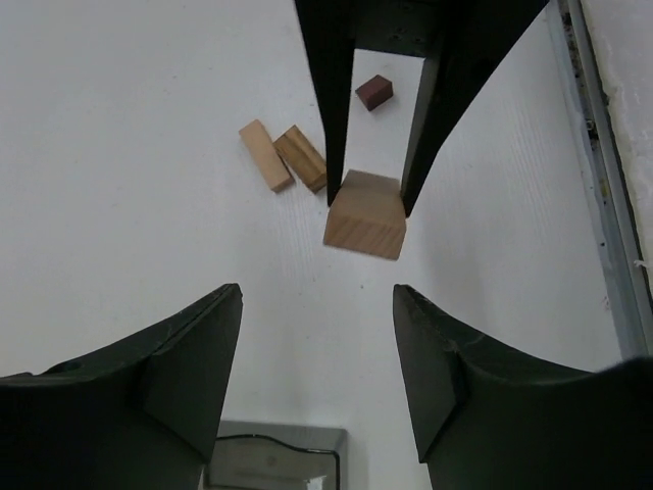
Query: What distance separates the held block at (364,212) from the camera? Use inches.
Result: 6.2
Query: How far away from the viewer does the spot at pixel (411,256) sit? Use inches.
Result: 15.2
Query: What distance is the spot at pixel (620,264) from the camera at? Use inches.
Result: 13.8
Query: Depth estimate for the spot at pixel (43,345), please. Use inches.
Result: 18.0
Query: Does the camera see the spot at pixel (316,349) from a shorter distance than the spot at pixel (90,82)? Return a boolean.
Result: true
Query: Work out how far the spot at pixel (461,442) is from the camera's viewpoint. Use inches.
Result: 3.0
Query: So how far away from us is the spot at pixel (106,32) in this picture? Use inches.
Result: 18.9
